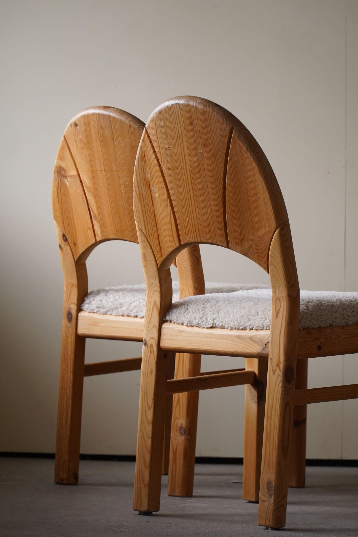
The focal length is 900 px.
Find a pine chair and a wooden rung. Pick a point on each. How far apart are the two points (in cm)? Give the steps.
Pine chair: pixel (77, 235), depth ≈ 211.6 cm
Wooden rung: pixel (210, 381), depth ≈ 197.0 cm
Gap across the image ≈ 44.8 cm
Depth gap = 211.6 - 197.0 = 14.6 cm
Total distance = sqrt(gap across the image^2 + depth gap^2) = sqrt(44.8^2 + 14.6^2) = 47.1 cm
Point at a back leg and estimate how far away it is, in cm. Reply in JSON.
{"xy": [70, 369], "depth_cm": 216.7}
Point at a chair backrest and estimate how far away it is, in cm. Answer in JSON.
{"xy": [204, 183], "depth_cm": 175.9}
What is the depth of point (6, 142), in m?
2.732
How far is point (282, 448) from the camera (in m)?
1.726
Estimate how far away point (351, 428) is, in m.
2.636
